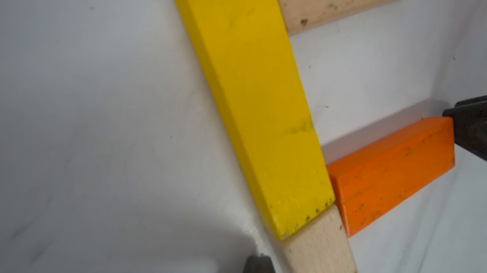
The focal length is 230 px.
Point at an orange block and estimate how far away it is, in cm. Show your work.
Location: (394, 167)
Edges: (381, 139), (409, 196)
Size in pixels = sqrt((409 - 381)^2 + (196 - 139)^2) = 64 px
True size ≈ 3.1 cm
Distance from the camera = focal length * true size / size in pixels = 230 * 3.1 / 64 = 11.1 cm
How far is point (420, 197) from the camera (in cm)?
14.3
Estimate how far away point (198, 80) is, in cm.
7.9
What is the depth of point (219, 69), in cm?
6.8
